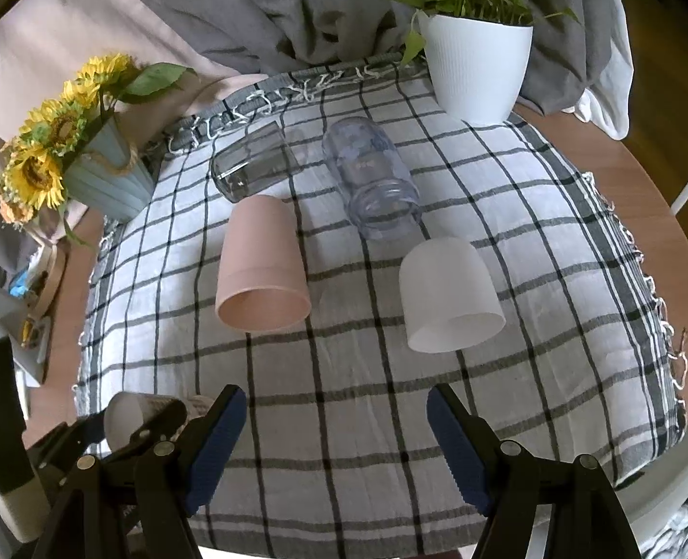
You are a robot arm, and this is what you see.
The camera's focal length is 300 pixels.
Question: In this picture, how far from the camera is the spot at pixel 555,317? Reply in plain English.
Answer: In camera coordinates, the spot at pixel 555,317 has a depth of 203 millimetres.

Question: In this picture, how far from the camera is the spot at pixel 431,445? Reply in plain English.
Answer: In camera coordinates, the spot at pixel 431,445 has a depth of 183 millimetres.

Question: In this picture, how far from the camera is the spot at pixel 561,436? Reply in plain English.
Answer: In camera coordinates, the spot at pixel 561,436 has a depth of 159 millimetres.

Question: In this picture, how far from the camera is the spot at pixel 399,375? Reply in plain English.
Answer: In camera coordinates, the spot at pixel 399,375 has a depth of 213 millimetres.

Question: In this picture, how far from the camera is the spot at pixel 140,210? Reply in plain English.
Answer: In camera coordinates, the spot at pixel 140,210 has a depth of 401 millimetres.

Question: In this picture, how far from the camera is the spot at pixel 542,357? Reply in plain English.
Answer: In camera coordinates, the spot at pixel 542,357 has a depth of 192 millimetres.

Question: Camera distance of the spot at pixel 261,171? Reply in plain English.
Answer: The range from the camera to the spot at pixel 261,171 is 318 millimetres.

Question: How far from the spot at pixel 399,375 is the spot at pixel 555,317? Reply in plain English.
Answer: The Euclidean distance from the spot at pixel 555,317 to the spot at pixel 399,375 measures 144 millimetres.

